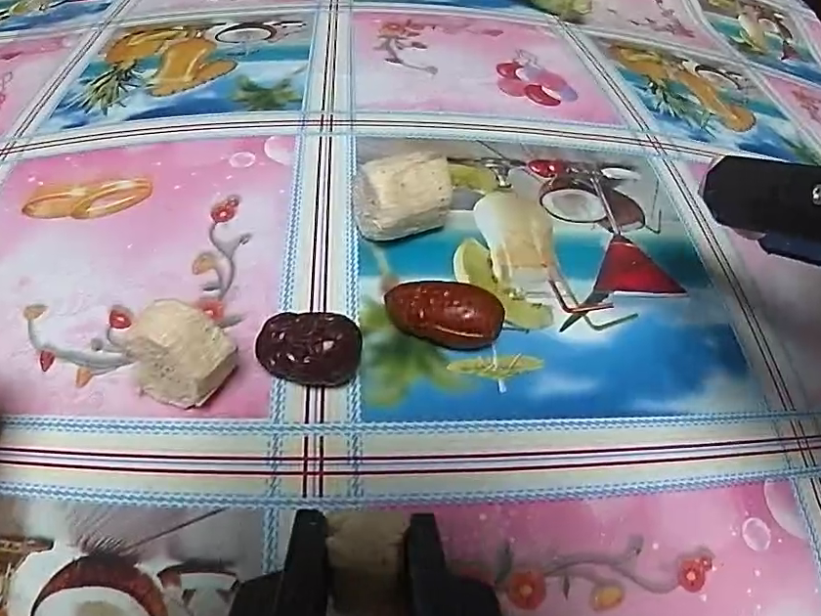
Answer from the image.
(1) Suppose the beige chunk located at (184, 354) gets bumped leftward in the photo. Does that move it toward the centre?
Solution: no
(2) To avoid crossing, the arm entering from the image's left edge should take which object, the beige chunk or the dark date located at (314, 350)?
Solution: the beige chunk
